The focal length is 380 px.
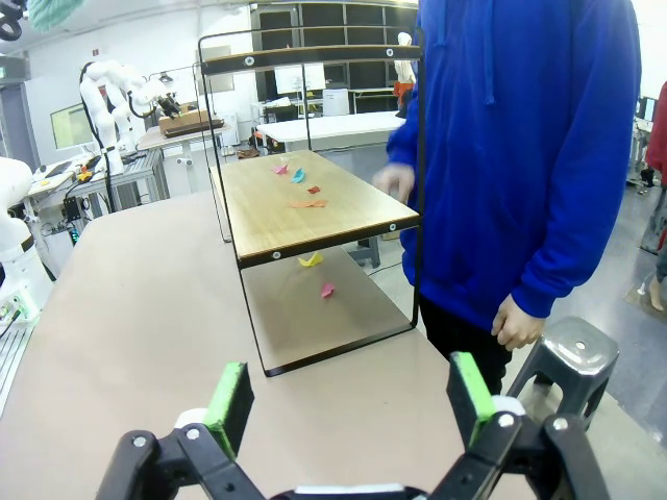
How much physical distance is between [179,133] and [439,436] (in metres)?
2.351

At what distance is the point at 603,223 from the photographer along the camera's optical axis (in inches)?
15.20

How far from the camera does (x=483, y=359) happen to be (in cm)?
74.6

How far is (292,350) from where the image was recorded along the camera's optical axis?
1.543 ft

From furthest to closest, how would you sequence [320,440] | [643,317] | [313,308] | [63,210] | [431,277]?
[63,210] > [643,317] > [431,277] > [313,308] > [320,440]

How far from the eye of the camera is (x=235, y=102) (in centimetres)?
606.5

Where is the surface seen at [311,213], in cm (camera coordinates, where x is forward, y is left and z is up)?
(43.4, 2.6, 5.1)

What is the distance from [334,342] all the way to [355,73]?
7.438 m

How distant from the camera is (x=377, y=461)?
1.050 feet

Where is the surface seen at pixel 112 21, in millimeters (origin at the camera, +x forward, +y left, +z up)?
(4504, 3627, 3868)

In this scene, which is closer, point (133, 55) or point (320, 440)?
point (320, 440)

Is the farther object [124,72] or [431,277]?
[124,72]

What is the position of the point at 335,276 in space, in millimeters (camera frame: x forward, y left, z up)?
(619, -3, -32)

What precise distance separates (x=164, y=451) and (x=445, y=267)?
59.4 centimetres

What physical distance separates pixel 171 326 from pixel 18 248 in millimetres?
587

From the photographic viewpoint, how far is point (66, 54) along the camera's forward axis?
4361mm

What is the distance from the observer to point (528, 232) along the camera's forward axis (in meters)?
0.489

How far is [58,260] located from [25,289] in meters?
1.727

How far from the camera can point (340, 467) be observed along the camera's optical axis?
31.9 centimetres

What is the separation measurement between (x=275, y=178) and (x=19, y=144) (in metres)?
5.612

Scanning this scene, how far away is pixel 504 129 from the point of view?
43.9cm

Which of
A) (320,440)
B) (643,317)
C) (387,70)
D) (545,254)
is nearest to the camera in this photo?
(320,440)

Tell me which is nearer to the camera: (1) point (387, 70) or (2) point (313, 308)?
(2) point (313, 308)
